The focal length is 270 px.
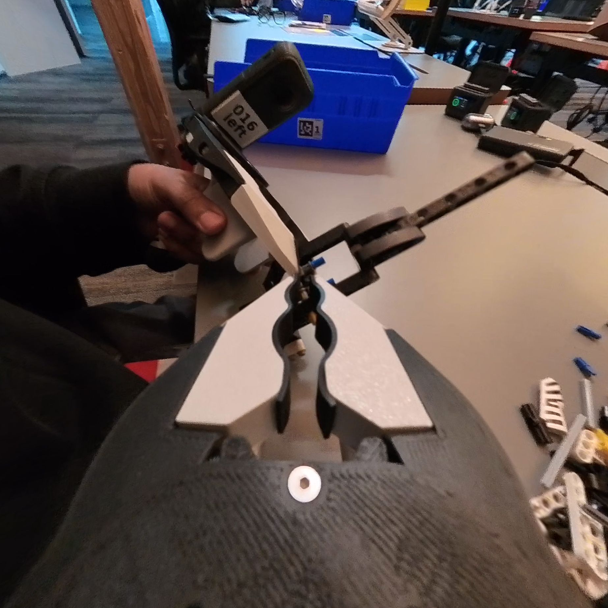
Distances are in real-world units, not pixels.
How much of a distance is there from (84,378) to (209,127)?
0.20 metres

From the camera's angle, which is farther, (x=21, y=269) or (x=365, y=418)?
(x=21, y=269)

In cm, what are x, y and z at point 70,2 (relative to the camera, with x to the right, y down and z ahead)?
(-303.9, -392.8, 340.6)

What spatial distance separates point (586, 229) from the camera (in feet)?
1.09

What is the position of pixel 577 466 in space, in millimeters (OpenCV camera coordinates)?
(165, 98, 161)

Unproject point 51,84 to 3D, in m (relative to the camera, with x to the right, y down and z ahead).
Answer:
(-2.667, -2.324, 2.787)

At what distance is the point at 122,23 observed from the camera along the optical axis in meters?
1.20

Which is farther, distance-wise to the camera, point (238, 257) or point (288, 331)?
point (238, 257)

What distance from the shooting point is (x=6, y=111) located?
2.26 meters

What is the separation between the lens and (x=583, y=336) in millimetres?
227

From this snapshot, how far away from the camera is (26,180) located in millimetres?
222

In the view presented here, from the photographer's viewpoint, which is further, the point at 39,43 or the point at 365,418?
the point at 39,43

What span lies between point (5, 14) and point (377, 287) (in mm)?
4938

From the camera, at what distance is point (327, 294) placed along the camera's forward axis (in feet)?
0.37

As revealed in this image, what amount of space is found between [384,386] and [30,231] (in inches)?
12.40

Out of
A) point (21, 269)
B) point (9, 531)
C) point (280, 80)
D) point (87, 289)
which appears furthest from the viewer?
point (87, 289)

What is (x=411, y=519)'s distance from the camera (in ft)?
0.15

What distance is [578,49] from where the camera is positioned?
1.36m

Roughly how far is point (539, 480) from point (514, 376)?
6.8 centimetres

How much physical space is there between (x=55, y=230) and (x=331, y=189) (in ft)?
0.98

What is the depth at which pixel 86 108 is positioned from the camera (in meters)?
2.41

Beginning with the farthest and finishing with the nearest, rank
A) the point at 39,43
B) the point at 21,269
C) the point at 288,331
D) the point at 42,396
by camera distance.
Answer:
the point at 39,43
the point at 21,269
the point at 42,396
the point at 288,331

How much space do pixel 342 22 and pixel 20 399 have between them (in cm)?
205.9
